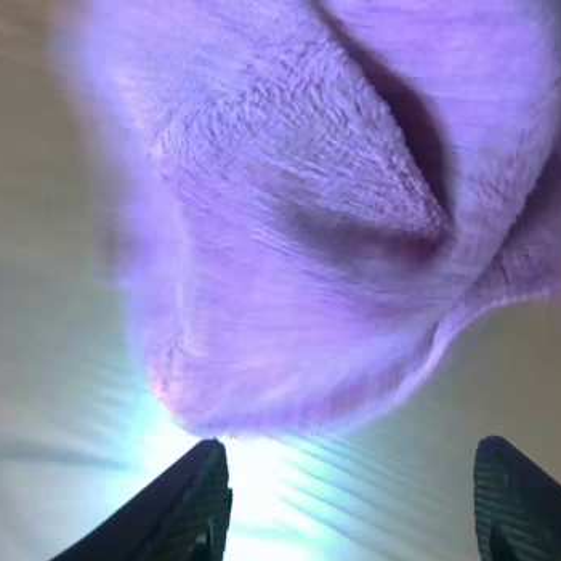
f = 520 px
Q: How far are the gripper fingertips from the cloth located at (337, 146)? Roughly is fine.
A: Roughly 0.15 metres.
